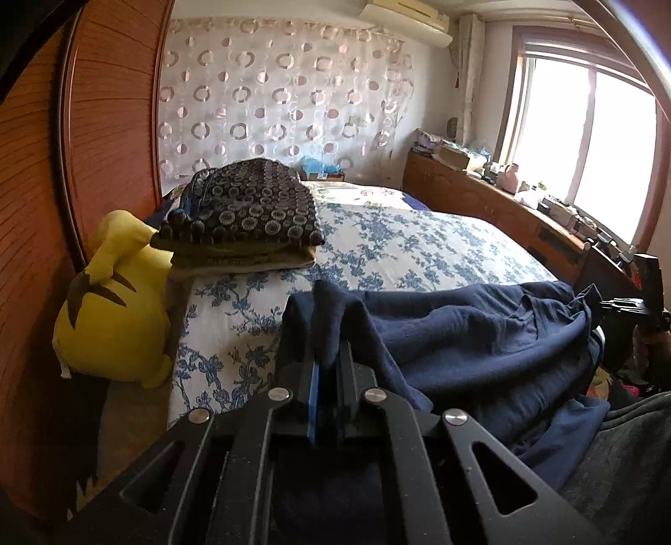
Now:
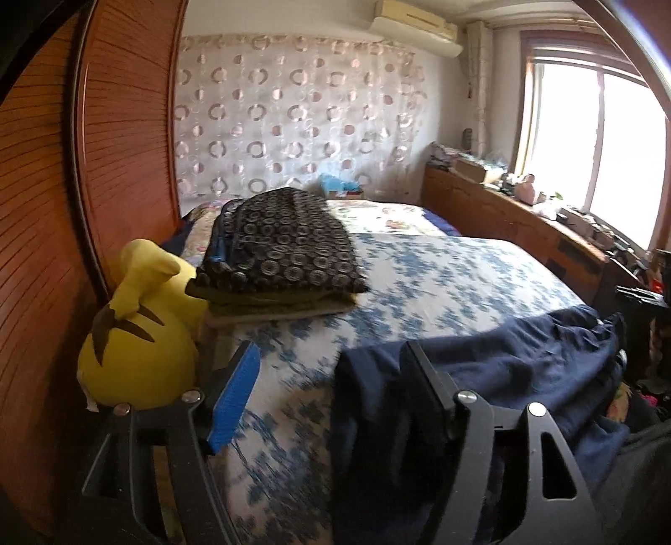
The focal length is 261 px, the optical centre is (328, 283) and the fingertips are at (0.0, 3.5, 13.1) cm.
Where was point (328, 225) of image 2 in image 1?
[293, 188]
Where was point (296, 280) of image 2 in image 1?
[251, 229]
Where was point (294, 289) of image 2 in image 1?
[250, 239]
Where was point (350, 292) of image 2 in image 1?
[306, 246]
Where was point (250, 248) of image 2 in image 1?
[213, 205]
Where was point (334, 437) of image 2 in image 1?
[276, 380]
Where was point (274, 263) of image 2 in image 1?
[232, 213]
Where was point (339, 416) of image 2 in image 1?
[283, 359]
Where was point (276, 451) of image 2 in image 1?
[218, 392]
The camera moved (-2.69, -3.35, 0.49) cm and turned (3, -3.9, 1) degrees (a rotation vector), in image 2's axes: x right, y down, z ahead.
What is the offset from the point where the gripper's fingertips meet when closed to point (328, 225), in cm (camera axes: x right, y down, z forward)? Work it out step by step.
Match in image 1: (293, 188)
Lens distortion: too large to triangulate
Estimated depth ≈ 34.8 cm
Right of the camera = (x − centre x) × depth / focal length = (328 − 328) × 34.8 / 261 = 0.0 cm
Down from the camera = (y − centre y) × depth / focal length = (225 − 283) × 34.8 / 261 = -7.7 cm
Offset = (right, down, depth) − fingertips = (0.0, -7.7, 34.8) − (0.0, 3.5, 13.1) = (0.0, -11.2, 21.7) cm
Between the fingers? no
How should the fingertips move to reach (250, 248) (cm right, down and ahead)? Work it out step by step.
Match in image 1: (213, 205)
Lens distortion: too large to triangulate
Estimated depth ≈ 26.2 cm
Right of the camera ≈ -8.2 cm
Down from the camera ≈ -3.6 cm
Offset = (right, down, depth) − fingertips = (-8.2, -3.6, 26.2) − (0.0, 3.5, 13.1) = (-8.2, -7.1, 13.1) cm
Between the fingers? no
